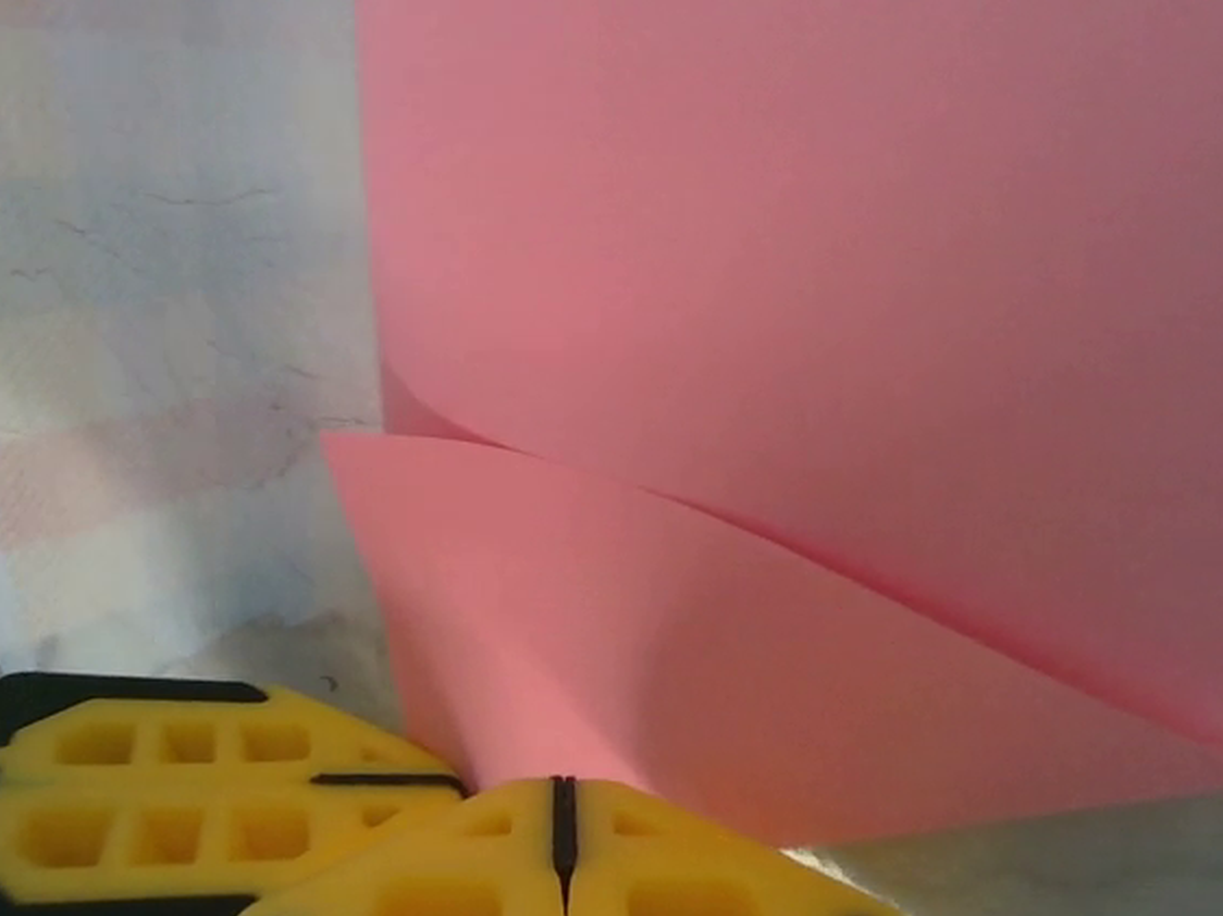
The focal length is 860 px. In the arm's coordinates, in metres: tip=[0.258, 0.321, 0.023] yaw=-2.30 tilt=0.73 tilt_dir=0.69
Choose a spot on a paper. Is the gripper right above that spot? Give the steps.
Paper: pixel (590, 627)
Where the gripper would land: (646, 764)
Gap right in the image ~ -0.009 m
Gap up in the image ~ 0.016 m
Image right, in the arm's axes = (cos(yaw), sin(yaw)) = (cos(-2.30), sin(-2.30)) = (-0.666, -0.746)
Image up, in the arm's axes = (-sin(yaw), cos(yaw)) = (0.746, -0.666)
Move = gap right * image right + gap up * image up = -0.009 * (-0.666, -0.746) + 0.016 * (0.746, -0.666) = (0.018, -0.004) m
Goal = tip + move = (0.258, 0.321) + (0.018, -0.004) = (0.276, 0.317) m
Distance to move = sqrt(0.018**2 + (-0.004)**2) = 0.018 m
Lined up (within 0.02 m)? 0.018 < 0.02, so yes
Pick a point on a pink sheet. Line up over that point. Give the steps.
Pink sheet: pixel (865, 268)
Where the gripper would land: (646, 764)
Gap right in the image ~ 0.021 m
Gap up in the image ~ 0.059 m
Image right, in the arm's axes = (cos(yaw), sin(yaw)) = (cos(-2.30), sin(-2.30)) = (-0.666, -0.746)
Image up, in the arm's axes = (-sin(yaw), cos(yaw)) = (0.746, -0.666)
Move = gap right * image right + gap up * image up = 0.021 * (-0.666, -0.746) + 0.059 * (0.746, -0.666) = (0.030, -0.055) m
Goal = tip + move = (0.258, 0.321) + (0.030, -0.055) = (0.288, 0.266) m
Distance to move = sqrt(0.030**2 + (-0.055)**2) = 0.063 m
Lined up already (within 0.02 m)? 0.063 >= 0.02, so no
